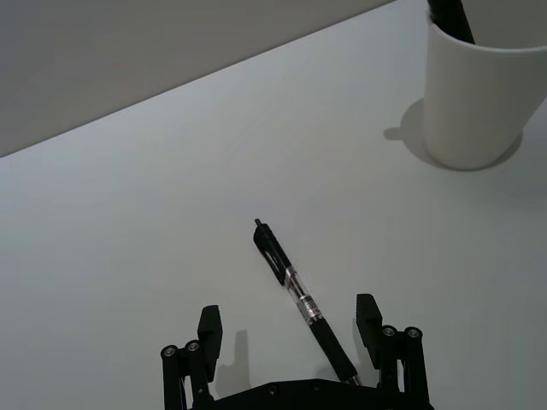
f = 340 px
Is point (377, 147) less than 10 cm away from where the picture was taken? No.
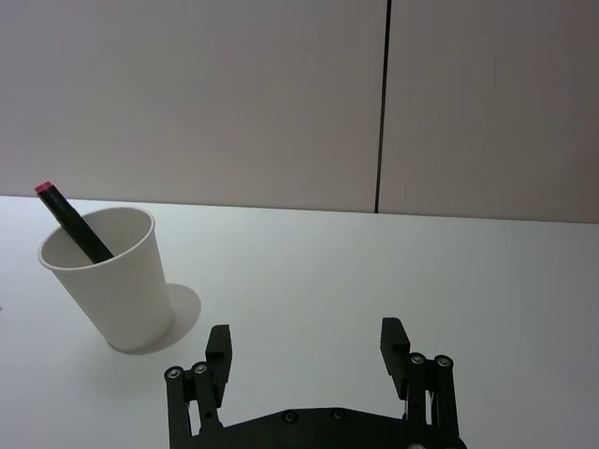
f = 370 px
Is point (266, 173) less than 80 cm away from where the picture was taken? Yes.
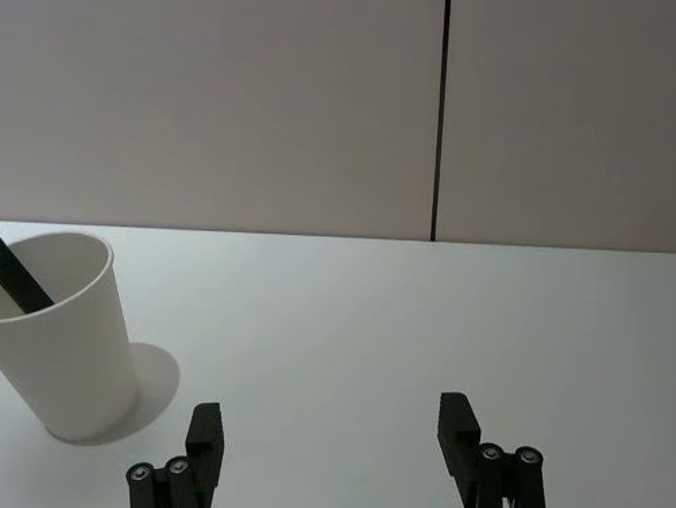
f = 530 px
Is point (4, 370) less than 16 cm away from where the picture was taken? No.
